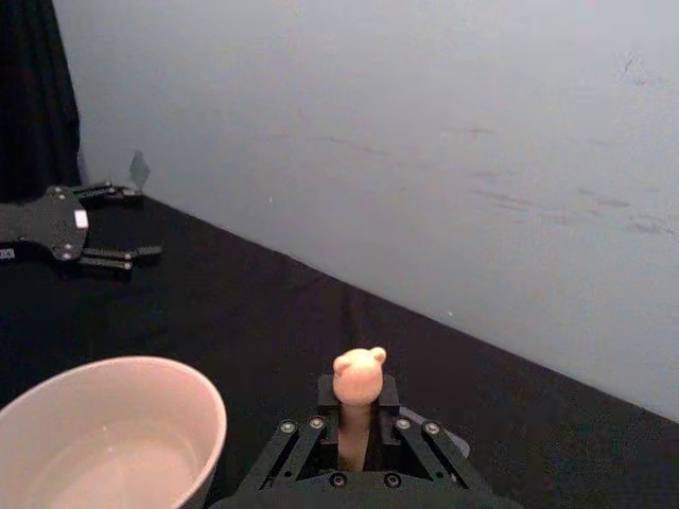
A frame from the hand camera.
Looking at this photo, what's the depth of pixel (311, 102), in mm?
Around 514 millimetres

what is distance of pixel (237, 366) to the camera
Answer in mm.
Around 394 millimetres

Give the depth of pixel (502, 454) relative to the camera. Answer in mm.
Around 333 millimetres

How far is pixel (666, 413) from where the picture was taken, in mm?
Around 390 millimetres

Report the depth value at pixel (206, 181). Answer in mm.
Around 681 millimetres

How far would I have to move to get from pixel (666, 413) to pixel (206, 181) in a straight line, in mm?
Around 656 millimetres

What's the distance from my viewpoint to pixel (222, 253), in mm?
Around 599 millimetres

